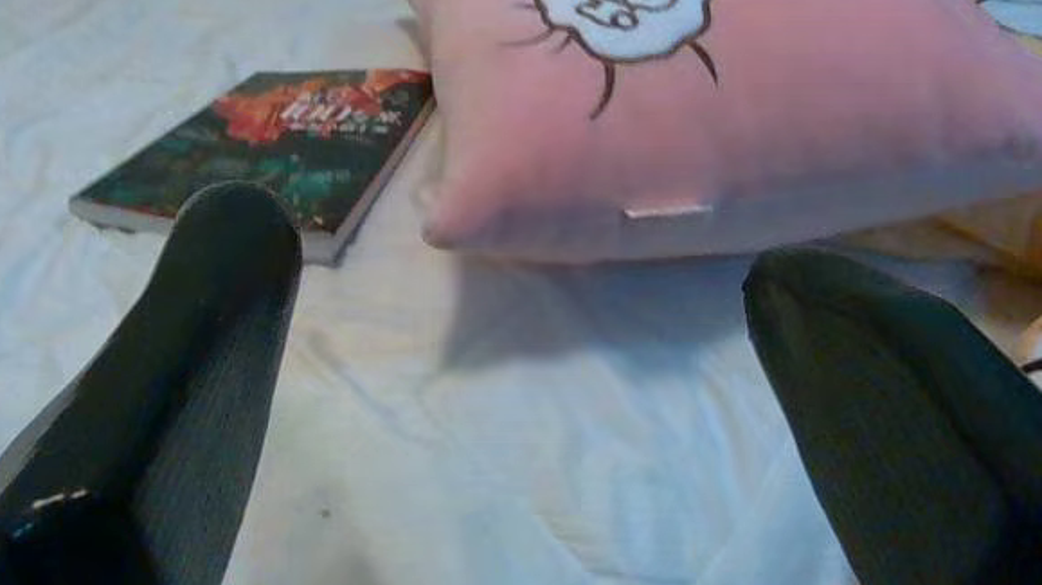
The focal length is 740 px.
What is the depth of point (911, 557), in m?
0.071
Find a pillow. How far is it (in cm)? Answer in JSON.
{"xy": [684, 71], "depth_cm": 26.6}
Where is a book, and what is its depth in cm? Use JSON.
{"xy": [324, 139], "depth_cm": 41.8}
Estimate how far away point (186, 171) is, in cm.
39.1
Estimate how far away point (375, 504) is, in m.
0.252
